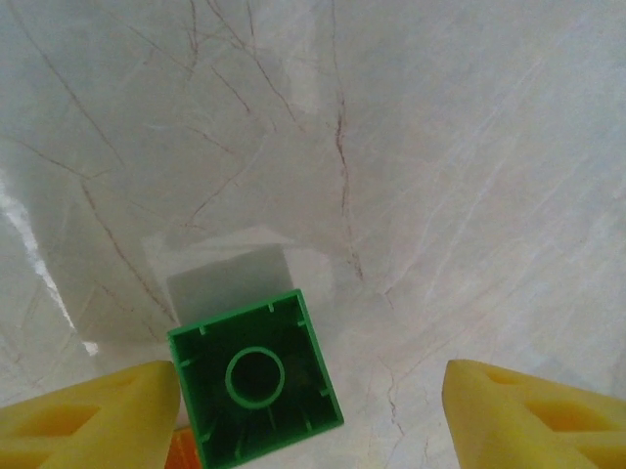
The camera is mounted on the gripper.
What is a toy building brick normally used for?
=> Building things by stacking and joining
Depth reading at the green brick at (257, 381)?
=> 9.1 centimeters
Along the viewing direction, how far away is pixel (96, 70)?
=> 6.5 centimeters
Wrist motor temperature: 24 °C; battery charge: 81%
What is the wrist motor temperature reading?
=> 24 °C
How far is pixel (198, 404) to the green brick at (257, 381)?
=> 1.4 centimeters
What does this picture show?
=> It shows a green plastic block on a veined, marble-like surface, seen between two yellow gripper fingers.
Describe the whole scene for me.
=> A hollow green square block with a round ring inside it sits on a pale grey, marble-like surface with brownish veins. Yellow gripper fingers reach in from the left and right edges. A bit of something orange shows beside the green block at the bottom.
